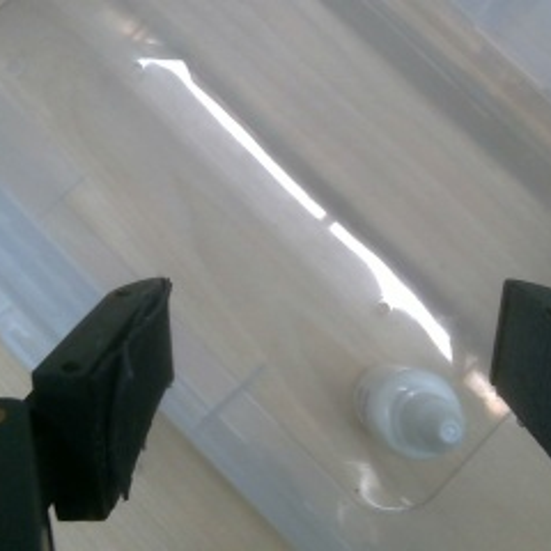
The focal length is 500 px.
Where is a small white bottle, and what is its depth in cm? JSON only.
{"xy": [407, 402], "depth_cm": 21.8}
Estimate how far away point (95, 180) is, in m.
0.230
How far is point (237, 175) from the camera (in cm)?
23.0
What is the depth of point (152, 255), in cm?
22.6
